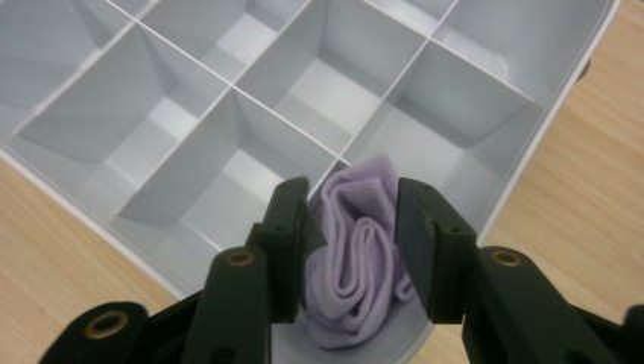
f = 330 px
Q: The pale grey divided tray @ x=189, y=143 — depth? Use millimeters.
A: About 150 millimeters
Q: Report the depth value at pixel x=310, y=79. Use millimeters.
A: About 214 millimeters
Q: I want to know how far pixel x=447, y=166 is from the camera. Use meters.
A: About 0.20 meters
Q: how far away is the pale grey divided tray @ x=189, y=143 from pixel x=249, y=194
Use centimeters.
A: About 5 centimeters
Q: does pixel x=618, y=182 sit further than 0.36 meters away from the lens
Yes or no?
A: No
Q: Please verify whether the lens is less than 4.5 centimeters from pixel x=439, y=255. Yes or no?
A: No
